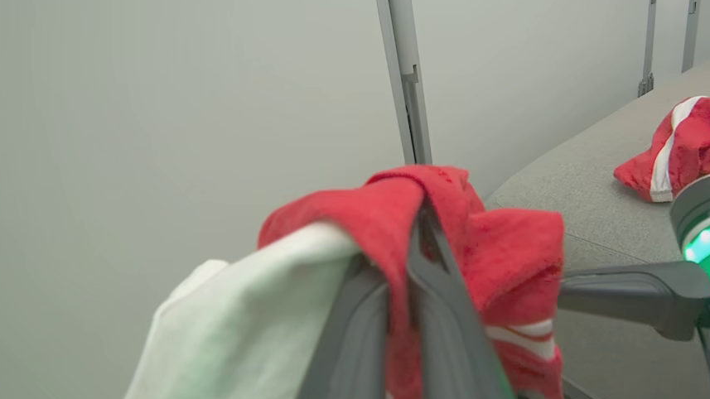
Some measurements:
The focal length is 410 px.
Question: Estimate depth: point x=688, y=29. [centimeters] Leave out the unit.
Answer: 119.4

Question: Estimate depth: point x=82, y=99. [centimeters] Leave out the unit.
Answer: 50.2

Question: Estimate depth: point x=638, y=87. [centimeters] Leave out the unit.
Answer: 135.2

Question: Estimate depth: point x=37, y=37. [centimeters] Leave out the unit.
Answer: 46.2

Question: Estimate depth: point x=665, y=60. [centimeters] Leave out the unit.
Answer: 129.9

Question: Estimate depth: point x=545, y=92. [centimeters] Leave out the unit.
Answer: 102.1

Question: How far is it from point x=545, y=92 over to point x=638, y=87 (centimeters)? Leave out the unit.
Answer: 64.4

